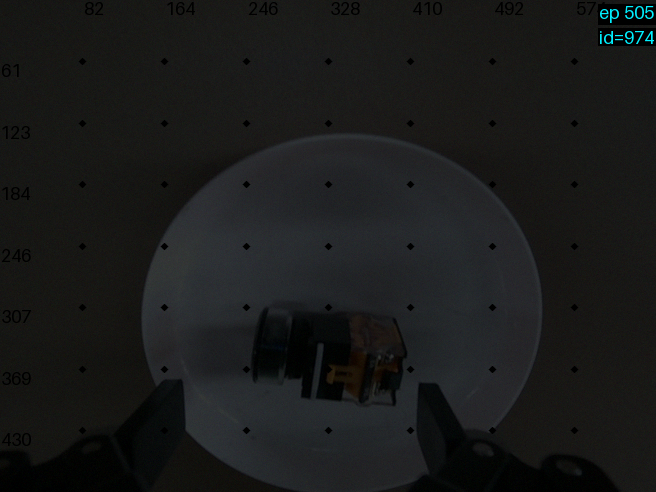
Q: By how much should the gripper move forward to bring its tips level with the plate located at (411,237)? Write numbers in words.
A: three centimetres
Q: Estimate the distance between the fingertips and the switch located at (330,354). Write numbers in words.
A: two centimetres
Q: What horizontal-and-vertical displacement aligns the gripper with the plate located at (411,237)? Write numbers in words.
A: right by five centimetres; up by six centimetres
